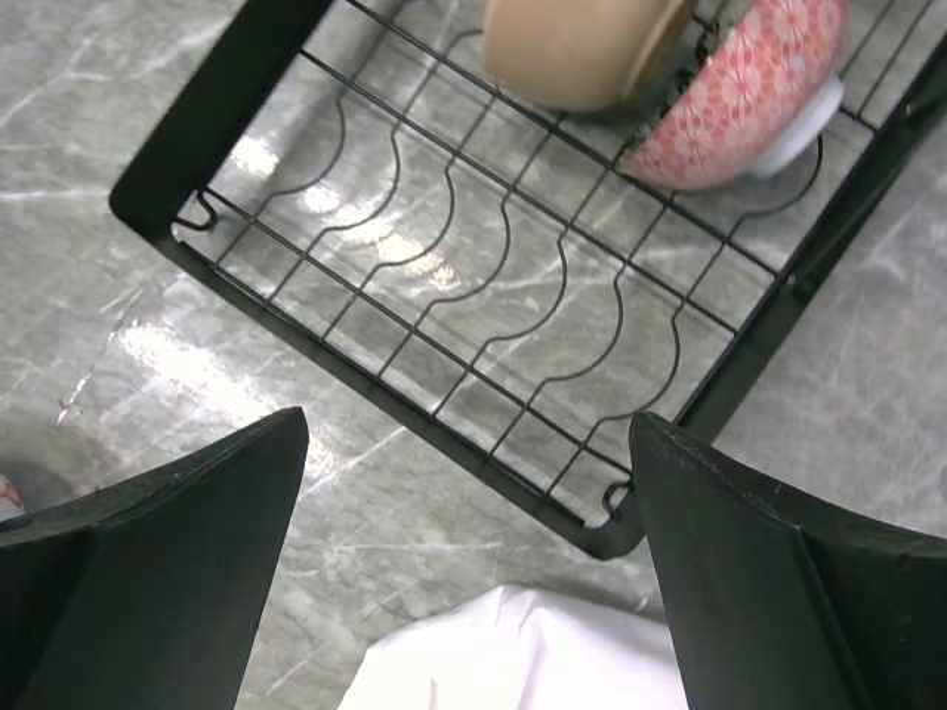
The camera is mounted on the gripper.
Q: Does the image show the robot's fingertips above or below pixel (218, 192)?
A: Below
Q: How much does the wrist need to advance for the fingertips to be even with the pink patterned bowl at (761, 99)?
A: 12.8 cm
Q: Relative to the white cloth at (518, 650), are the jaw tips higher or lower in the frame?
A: Higher
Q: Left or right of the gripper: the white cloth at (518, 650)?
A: Right
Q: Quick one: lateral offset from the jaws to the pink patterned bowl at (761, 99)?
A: Right by 10.7 cm
